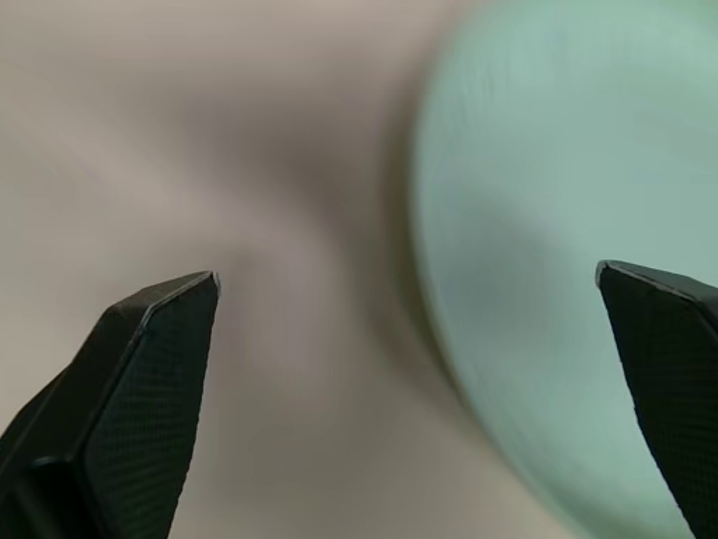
(1) Who's closer to the camera, pixel (56, 395) or pixel (271, 253)?
Solution: Pixel (56, 395)
(2) is the camera less than 11 in away from pixel (519, 392)
True or false?
Solution: True
(3) Are the camera and pixel (686, 66) separated by more than 4 in? True or false?
Solution: True
(4) Of pixel (661, 341) and pixel (473, 193), which has the smaller depth?
Solution: Pixel (661, 341)
(5) Checking: how far is pixel (192, 357) from my camera right now? Round it.
Solution: 4 in
